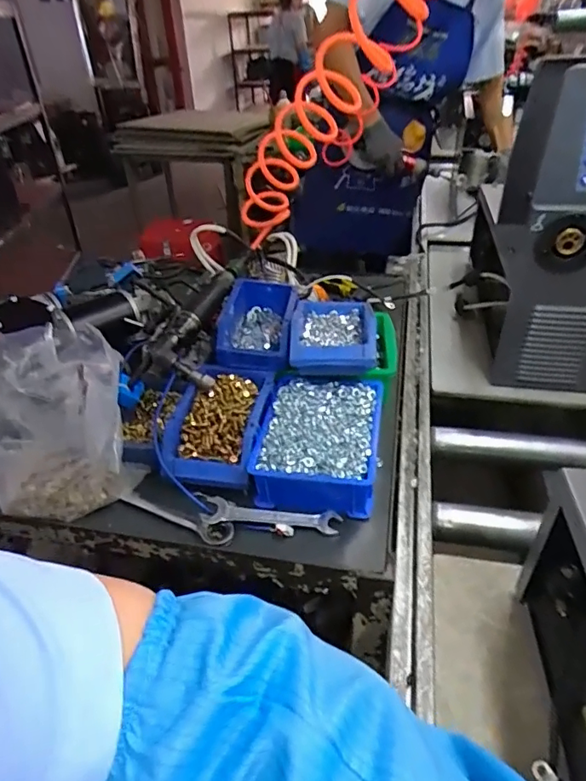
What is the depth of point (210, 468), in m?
0.641
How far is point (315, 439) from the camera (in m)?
0.611
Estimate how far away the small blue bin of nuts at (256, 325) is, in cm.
76.0
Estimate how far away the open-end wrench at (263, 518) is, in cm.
58.2
